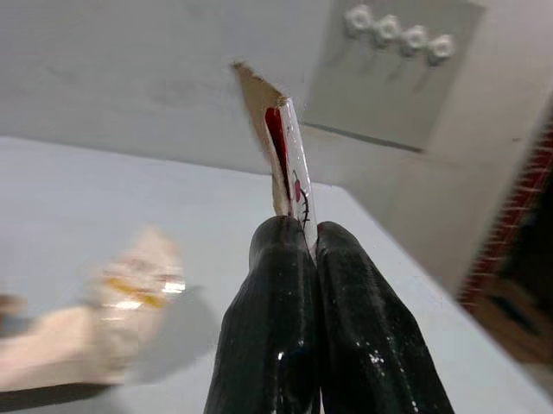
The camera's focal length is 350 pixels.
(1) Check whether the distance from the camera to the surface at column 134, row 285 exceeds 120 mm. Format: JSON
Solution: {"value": true}
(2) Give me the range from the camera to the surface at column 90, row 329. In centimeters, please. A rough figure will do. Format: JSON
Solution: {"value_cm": 24}
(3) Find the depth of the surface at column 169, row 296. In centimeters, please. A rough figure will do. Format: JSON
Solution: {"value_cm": 24}
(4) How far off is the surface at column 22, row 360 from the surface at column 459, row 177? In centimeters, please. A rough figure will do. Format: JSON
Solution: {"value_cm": 89}
